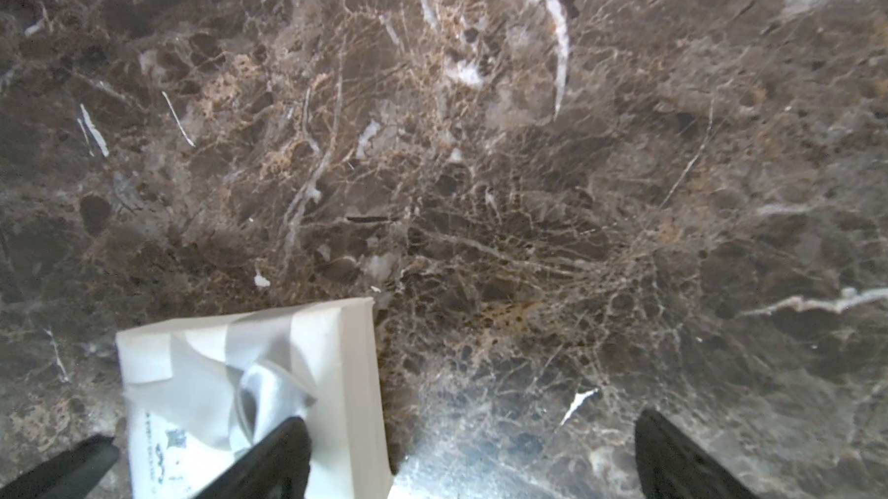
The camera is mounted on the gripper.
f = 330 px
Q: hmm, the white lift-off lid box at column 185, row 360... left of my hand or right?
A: Left
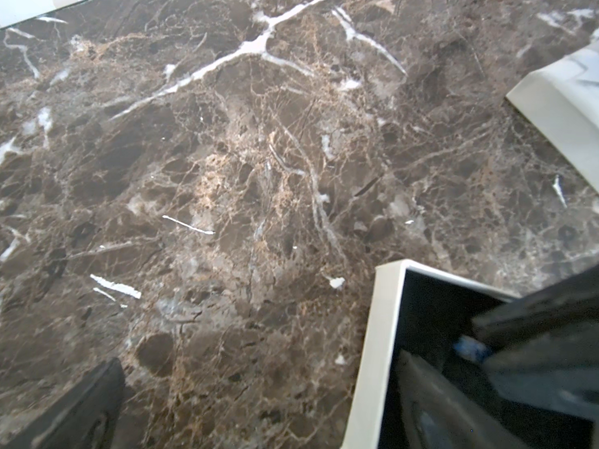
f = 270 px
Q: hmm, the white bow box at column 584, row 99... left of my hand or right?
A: Right
